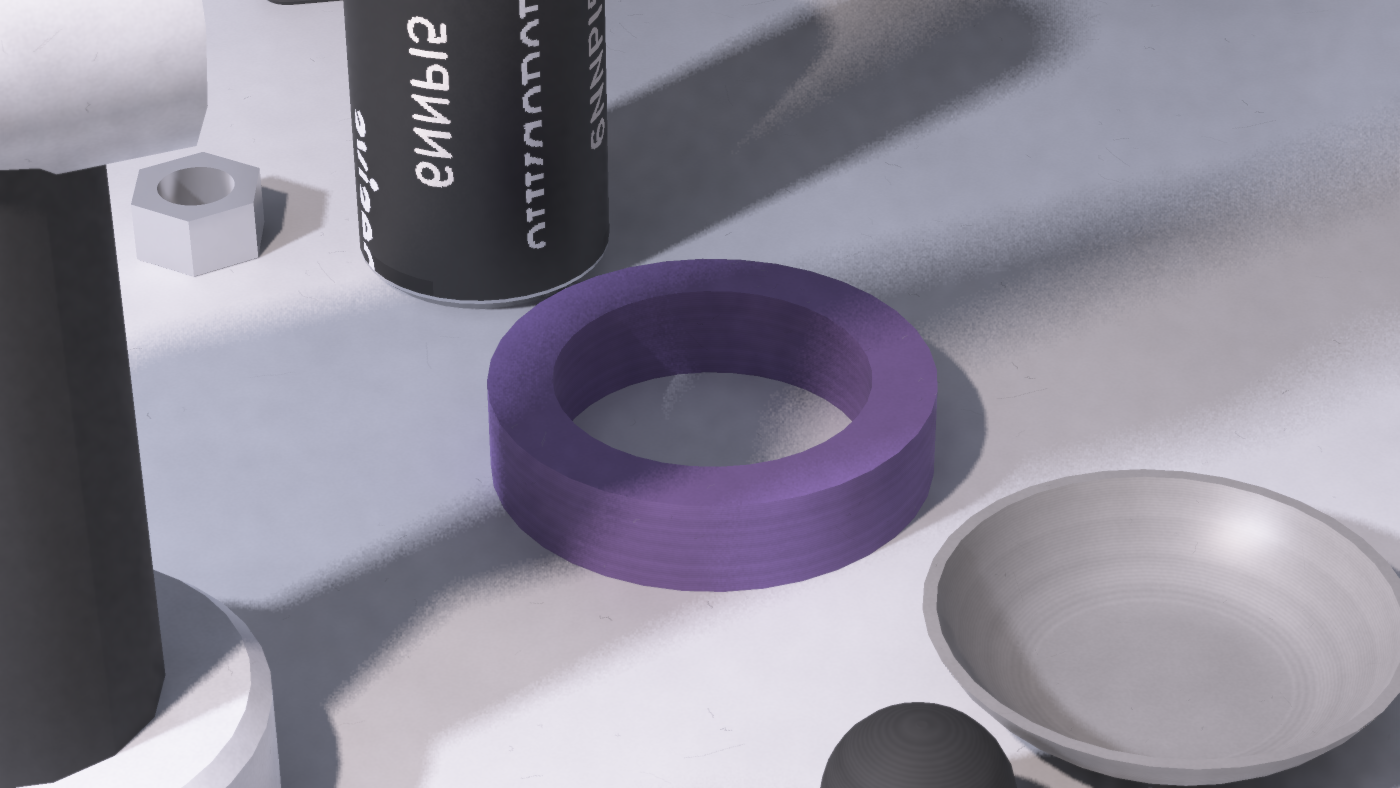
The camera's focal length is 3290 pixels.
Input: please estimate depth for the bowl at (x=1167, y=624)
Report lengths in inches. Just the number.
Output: 28.8
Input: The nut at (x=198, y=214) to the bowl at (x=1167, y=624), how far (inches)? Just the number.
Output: 11.2
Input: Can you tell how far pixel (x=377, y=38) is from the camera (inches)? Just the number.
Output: 32.0
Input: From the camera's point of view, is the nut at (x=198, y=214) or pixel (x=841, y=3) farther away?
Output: pixel (x=841, y=3)
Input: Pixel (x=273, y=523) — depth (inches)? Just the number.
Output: 30.4
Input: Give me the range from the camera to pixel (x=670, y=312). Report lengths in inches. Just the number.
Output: 32.0
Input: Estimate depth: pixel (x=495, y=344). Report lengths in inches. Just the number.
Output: 32.9
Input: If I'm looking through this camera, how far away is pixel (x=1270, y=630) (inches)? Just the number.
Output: 28.7
